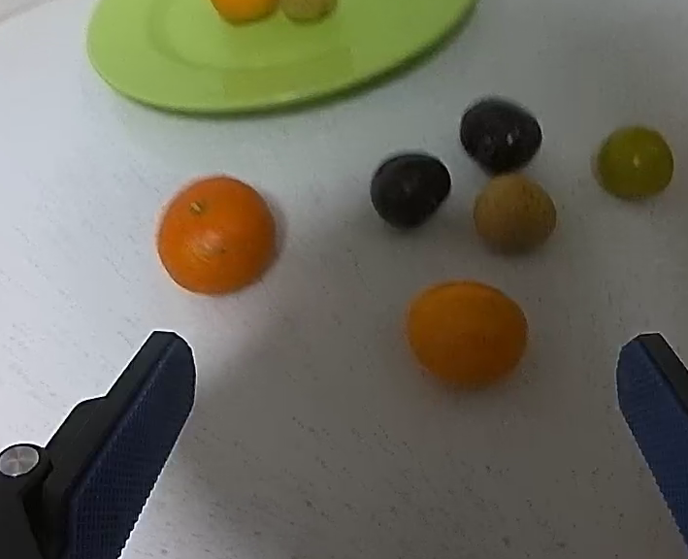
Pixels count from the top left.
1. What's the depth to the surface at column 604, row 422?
About 16.4 cm.
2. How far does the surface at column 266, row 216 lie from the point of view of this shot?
About 19.8 cm.
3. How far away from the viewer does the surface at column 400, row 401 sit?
About 17.9 cm.
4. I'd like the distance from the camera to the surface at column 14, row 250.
That's 23.3 cm.
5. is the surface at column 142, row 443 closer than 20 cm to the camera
yes
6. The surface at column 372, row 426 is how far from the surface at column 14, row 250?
Estimated: 17.1 cm.
